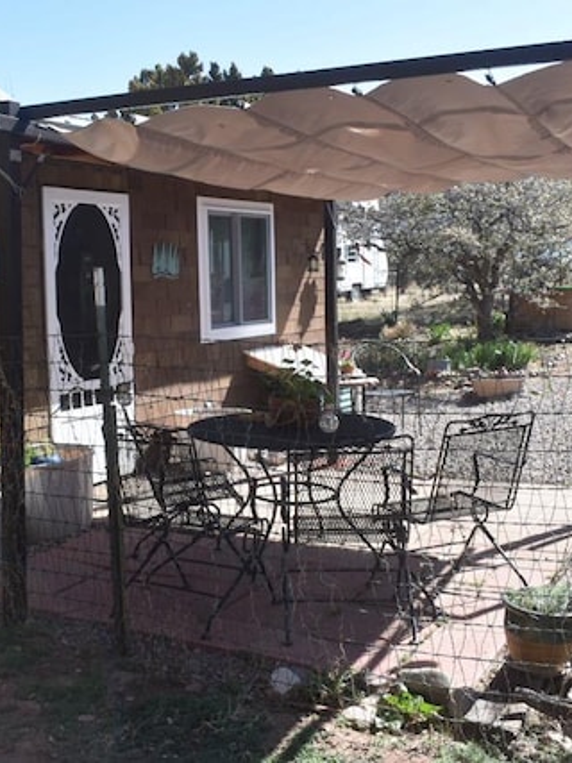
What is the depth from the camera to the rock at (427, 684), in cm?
349.3
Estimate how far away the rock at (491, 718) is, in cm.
331.4
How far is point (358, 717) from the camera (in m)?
3.414
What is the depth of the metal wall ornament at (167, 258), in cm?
764.5
